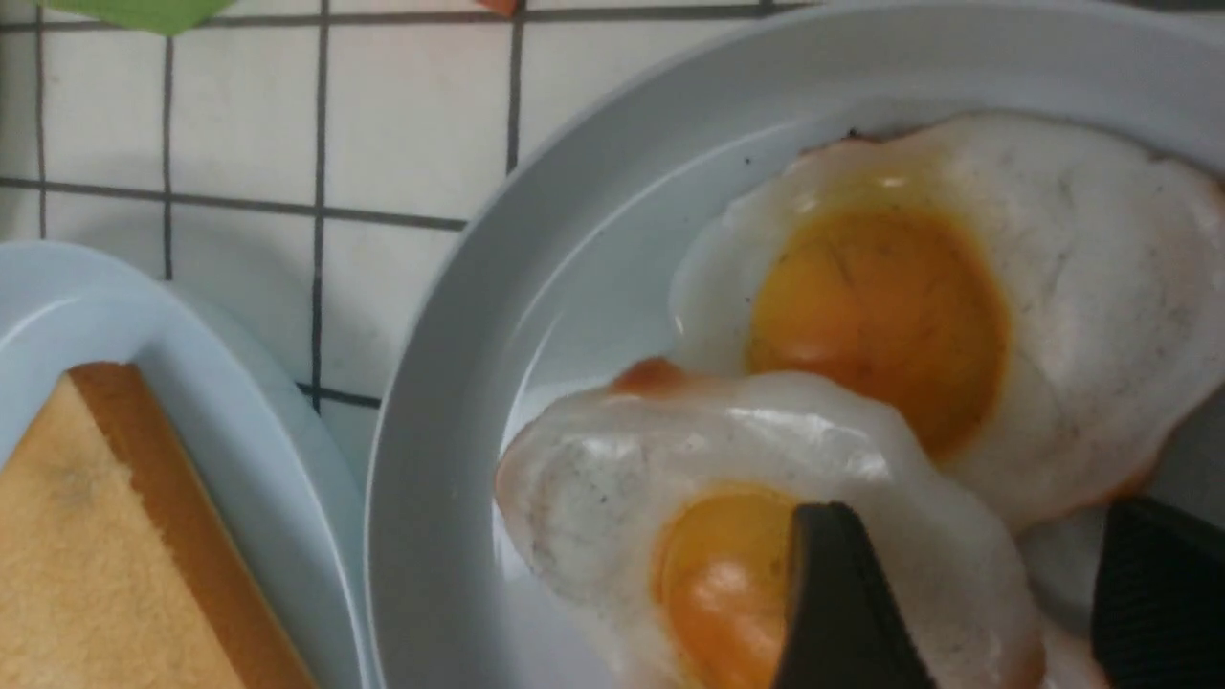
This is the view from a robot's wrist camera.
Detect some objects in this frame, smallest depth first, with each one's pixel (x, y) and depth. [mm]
- fried egg: [1041, 302]; 123 mm
- fried egg: [657, 502]; 139 mm
- gray plate: [561, 283]; 160 mm
- toast slice: [119, 568]; 195 mm
- light blue plate: [289, 500]; 200 mm

